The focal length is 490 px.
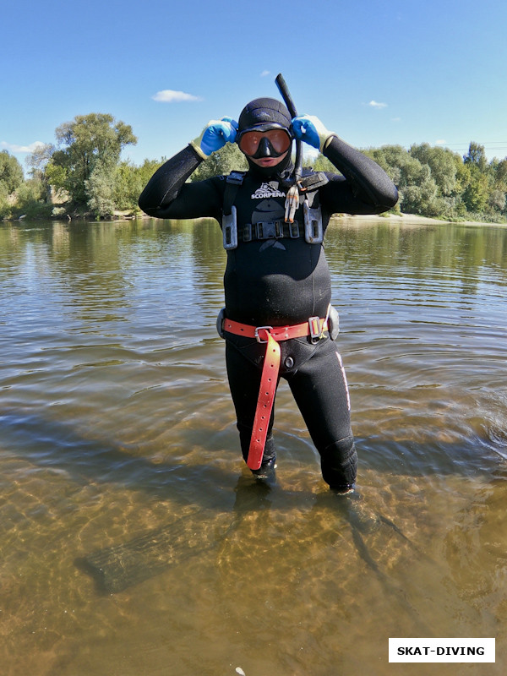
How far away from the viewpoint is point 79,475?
3.86 m

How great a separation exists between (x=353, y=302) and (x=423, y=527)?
25.6ft

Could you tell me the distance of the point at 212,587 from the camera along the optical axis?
2.67 meters

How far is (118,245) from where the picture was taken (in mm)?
25172

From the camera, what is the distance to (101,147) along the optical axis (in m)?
62.8

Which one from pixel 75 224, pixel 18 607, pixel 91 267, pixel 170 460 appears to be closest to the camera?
pixel 18 607

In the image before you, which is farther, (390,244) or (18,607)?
(390,244)

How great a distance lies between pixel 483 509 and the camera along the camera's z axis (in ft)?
10.8

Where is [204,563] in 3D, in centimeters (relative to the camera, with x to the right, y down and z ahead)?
(-29, 133, 287)

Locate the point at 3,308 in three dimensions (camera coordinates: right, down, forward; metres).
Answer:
(-5.05, -0.59, 9.85)

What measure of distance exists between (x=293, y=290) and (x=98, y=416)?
9.26 feet

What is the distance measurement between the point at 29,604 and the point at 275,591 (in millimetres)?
1284

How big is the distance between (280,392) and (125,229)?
1538 inches

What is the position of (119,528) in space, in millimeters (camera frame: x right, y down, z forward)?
(-882, 1254, 3209)

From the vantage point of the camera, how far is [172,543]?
306 cm

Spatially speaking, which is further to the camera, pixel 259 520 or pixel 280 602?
pixel 259 520

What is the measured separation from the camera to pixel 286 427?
467cm

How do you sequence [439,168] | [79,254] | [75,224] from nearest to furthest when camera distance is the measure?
[79,254] < [75,224] < [439,168]

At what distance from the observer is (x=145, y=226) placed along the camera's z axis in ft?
160

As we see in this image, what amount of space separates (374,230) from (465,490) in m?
41.5

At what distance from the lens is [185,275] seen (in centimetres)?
1474

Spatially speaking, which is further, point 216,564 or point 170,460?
point 170,460

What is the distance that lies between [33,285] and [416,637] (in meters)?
12.6
